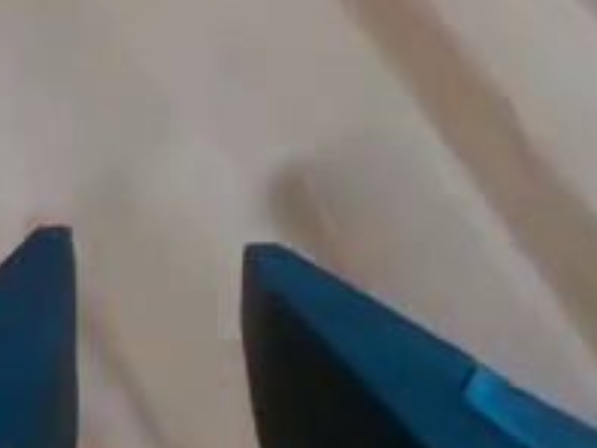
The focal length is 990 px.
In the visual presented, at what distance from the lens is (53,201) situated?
0.21 m

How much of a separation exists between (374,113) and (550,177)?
0.134 feet

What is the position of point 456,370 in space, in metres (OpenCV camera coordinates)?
(0.011, 0.011, 0.081)

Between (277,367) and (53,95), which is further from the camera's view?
(53,95)

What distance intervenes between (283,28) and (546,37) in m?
0.06

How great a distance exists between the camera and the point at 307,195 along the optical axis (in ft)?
0.74

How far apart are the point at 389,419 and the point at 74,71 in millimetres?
159

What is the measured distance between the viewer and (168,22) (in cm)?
21.8

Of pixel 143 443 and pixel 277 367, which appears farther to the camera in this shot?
pixel 143 443

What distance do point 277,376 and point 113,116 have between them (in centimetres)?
13.2

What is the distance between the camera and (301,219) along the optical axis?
224mm

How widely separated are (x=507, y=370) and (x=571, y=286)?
0.02 m

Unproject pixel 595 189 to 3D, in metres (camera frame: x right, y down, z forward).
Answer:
(0.063, -0.009, 0.236)

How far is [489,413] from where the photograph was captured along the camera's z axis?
0.245 ft

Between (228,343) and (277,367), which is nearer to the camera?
(277,367)

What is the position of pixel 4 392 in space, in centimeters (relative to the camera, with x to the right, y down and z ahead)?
(-2.1, 1.2, 6.9)

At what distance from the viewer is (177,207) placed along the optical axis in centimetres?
21.9

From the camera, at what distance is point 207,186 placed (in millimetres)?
220

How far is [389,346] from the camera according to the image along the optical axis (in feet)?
0.28

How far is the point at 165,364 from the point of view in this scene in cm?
21.9
